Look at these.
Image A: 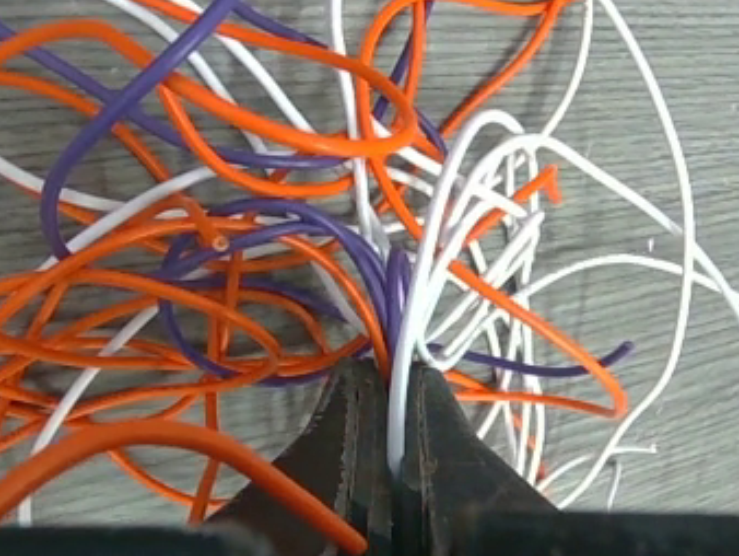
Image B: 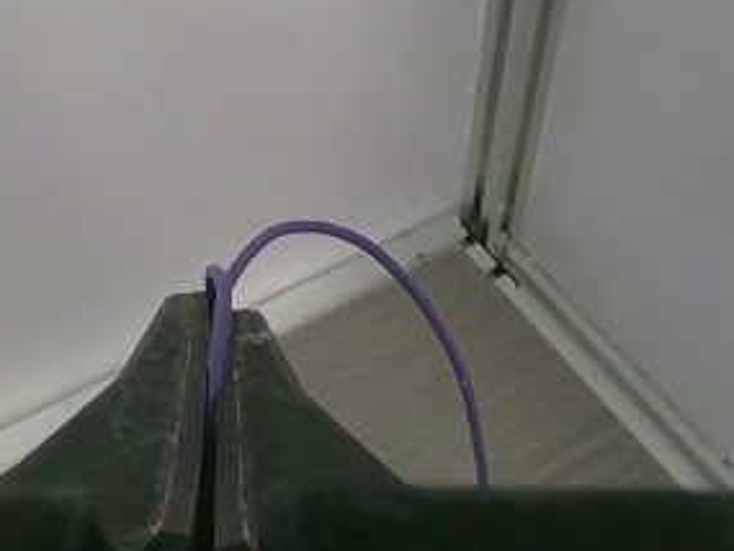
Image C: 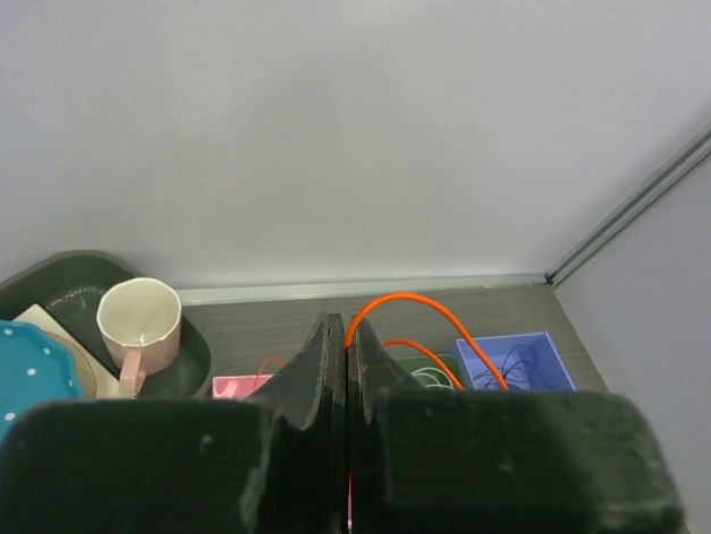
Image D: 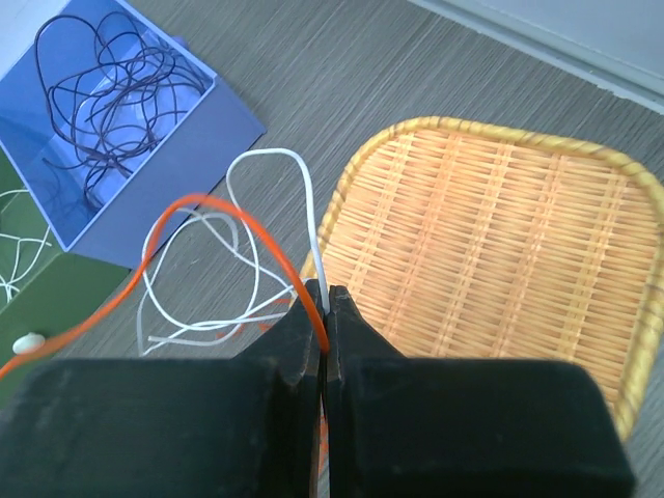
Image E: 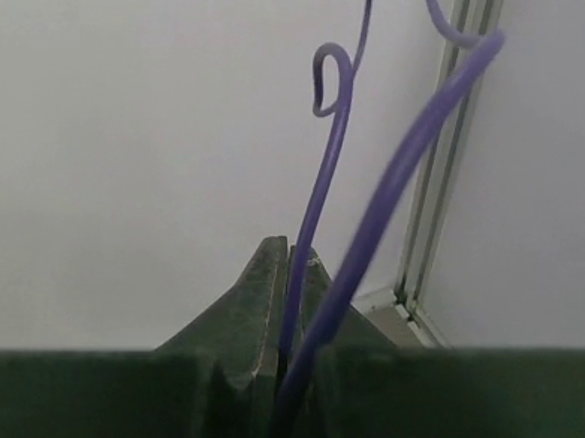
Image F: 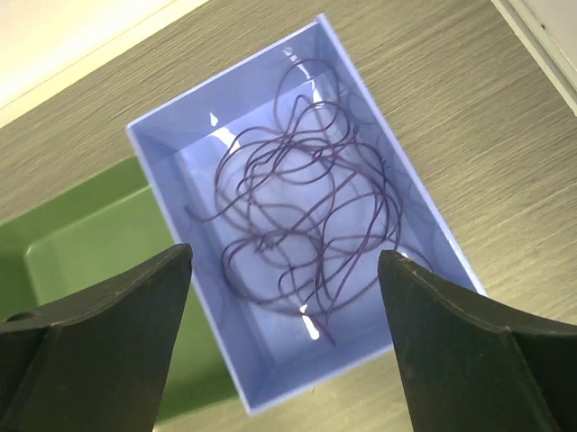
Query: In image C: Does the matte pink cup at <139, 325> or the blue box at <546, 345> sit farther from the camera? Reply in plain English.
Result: The blue box is the farther one.
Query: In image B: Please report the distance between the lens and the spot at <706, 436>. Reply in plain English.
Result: The spot at <706, 436> sits about 58.6 cm away.
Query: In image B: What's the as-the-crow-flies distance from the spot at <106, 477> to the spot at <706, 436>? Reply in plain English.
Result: approx 54.9 cm
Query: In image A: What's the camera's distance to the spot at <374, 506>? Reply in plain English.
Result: 8.5 cm or so.
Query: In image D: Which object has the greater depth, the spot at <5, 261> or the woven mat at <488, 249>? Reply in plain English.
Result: It's the spot at <5, 261>.
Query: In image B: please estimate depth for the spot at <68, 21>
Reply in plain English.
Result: Close to 41.0 cm.
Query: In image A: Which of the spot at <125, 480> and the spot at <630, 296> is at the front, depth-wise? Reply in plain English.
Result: The nearer one is the spot at <125, 480>.
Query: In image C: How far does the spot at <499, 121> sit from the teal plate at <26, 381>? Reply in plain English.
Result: It comes to 58.9 cm.
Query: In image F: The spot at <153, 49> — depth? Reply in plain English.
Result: Roughly 35.5 cm.
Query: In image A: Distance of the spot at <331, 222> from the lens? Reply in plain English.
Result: The spot at <331, 222> sits about 13.2 cm away.
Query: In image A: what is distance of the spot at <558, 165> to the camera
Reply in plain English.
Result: The camera is 17.4 cm from the spot at <558, 165>.
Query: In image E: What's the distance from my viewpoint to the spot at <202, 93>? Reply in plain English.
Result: About 48.1 cm from the camera.
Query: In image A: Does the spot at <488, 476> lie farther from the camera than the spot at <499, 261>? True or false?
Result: False.
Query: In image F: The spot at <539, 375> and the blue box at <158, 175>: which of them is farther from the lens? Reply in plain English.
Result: The blue box at <158, 175> is the farther one.
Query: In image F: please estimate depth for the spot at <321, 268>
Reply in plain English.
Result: Maybe 29.5 cm.
